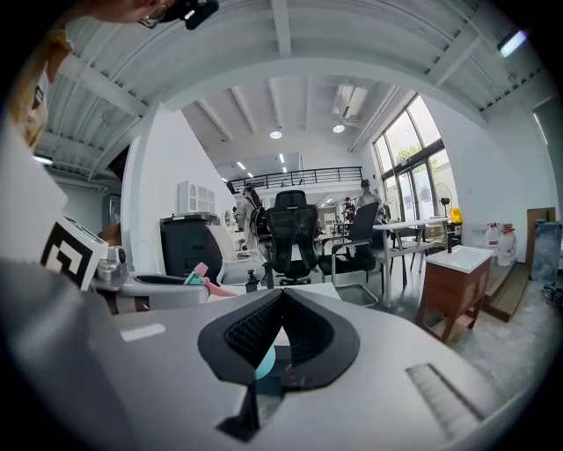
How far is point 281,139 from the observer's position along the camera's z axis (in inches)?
231.21

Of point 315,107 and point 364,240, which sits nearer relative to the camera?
point 364,240

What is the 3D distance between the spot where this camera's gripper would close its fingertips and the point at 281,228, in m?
1.155

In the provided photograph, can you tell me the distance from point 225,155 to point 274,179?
286.5 centimetres

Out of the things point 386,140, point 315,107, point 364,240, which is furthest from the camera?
point 315,107

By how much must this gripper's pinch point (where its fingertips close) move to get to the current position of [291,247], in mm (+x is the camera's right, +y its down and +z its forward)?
(89, 165, 1132)

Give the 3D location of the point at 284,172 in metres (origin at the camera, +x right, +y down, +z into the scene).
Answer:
(0.084, -2.623, 6.452)

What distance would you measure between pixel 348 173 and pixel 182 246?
677.6 centimetres

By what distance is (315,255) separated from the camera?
129.3 centimetres

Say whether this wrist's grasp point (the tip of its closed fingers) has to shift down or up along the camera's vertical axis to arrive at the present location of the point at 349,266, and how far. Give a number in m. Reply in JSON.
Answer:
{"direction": "down", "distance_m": 0.306}

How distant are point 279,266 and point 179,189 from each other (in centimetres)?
255.8

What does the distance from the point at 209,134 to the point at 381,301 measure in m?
8.195

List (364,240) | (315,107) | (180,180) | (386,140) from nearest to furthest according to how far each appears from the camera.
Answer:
(364,240) → (180,180) → (386,140) → (315,107)

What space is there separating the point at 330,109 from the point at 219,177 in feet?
16.943

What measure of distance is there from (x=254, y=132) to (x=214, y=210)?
4.807m

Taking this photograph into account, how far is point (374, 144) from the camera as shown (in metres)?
4.493

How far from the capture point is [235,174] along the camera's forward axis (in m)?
6.636

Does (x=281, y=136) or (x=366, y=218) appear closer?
(x=366, y=218)

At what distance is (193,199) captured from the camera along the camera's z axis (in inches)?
94.74

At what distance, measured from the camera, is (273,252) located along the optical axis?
4.311 ft

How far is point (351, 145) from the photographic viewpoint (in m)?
5.562

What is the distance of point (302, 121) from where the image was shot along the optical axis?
17.263 ft

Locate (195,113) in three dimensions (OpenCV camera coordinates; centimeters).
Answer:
(-390.5, -496.5, 425.6)

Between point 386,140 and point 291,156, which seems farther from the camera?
point 291,156

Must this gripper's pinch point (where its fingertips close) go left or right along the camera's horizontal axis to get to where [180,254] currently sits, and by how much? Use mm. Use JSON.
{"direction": "left", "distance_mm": 1003}

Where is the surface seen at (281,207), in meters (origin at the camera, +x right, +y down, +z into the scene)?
(-0.017, -0.154, 1.222)

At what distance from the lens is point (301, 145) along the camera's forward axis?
5871mm
